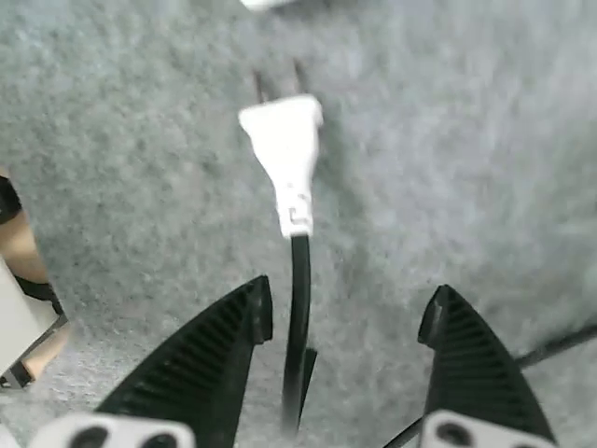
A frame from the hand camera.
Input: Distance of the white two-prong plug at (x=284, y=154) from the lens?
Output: Around 137 mm
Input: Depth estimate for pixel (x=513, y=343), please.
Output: Around 184 mm
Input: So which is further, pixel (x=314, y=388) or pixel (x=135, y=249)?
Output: Pixel (x=314, y=388)
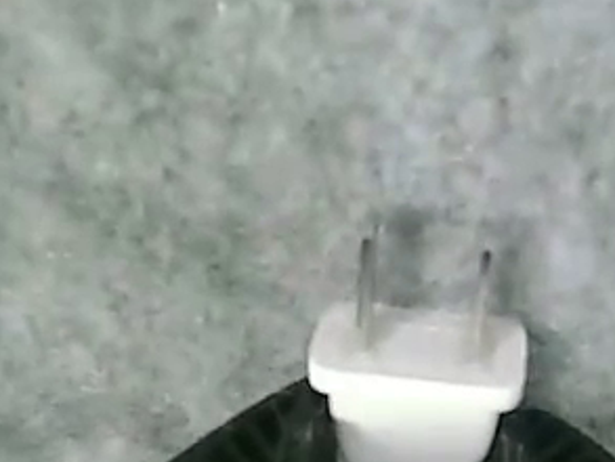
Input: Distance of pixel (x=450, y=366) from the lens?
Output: Around 117 mm
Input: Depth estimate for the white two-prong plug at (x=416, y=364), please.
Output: Around 117 mm
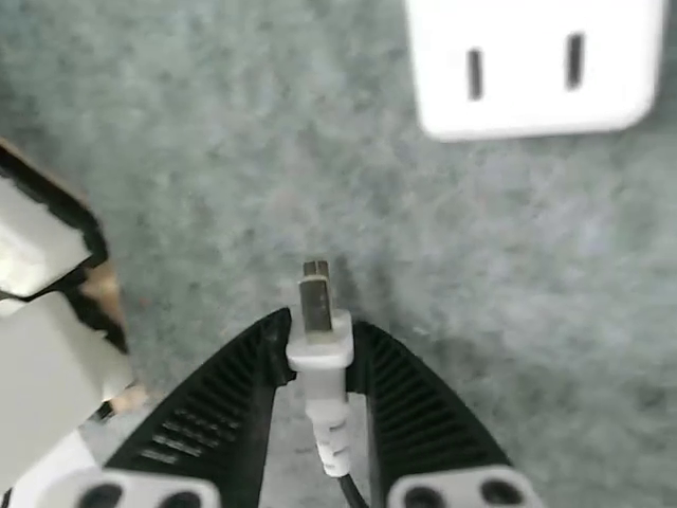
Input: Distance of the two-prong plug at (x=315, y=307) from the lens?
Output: Around 114 mm
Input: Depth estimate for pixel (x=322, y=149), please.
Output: Around 111 mm
